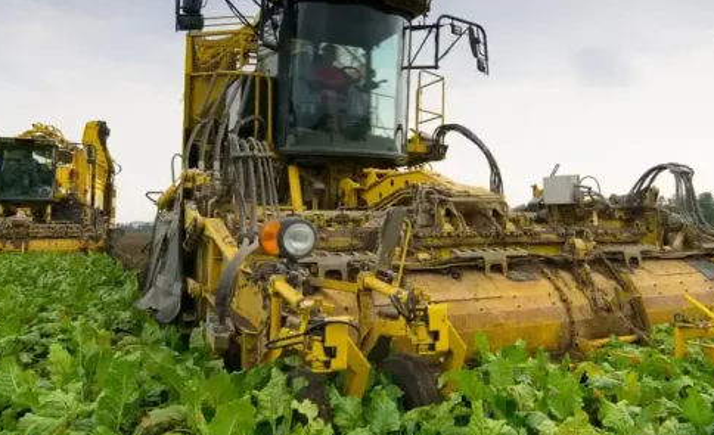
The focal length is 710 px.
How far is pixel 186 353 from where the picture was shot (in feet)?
20.5

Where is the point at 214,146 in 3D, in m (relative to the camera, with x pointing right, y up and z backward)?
(-1.62, 0.82, -8.21)

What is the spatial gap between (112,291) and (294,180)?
4.13 m

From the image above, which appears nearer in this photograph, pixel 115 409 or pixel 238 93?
pixel 115 409

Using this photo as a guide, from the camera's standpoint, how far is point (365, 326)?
4.41 metres

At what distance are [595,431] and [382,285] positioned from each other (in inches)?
57.7

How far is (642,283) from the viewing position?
5952mm

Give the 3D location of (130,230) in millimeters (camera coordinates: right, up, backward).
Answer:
(-22067, -1211, -71366)

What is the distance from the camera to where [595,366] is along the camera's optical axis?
454cm

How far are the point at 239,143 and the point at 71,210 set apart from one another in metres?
16.6

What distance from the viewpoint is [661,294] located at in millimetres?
5934

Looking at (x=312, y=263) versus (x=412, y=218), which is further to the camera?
(x=412, y=218)

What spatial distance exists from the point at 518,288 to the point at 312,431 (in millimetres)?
2561

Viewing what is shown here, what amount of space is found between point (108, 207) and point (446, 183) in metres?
18.0

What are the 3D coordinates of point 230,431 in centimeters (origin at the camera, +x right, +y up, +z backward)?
(-57, -97, -334)

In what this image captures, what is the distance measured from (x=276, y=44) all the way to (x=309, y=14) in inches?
18.7

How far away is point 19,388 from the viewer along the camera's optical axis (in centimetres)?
421

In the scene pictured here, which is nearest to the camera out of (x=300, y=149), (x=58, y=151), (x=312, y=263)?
(x=312, y=263)

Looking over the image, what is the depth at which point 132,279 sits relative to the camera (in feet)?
36.1

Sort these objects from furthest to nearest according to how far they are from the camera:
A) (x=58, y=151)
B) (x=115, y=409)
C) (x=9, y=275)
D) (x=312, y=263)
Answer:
1. (x=58, y=151)
2. (x=9, y=275)
3. (x=312, y=263)
4. (x=115, y=409)

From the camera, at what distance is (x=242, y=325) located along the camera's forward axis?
4.92 metres

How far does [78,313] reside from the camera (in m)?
8.35

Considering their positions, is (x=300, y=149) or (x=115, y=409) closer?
(x=115, y=409)
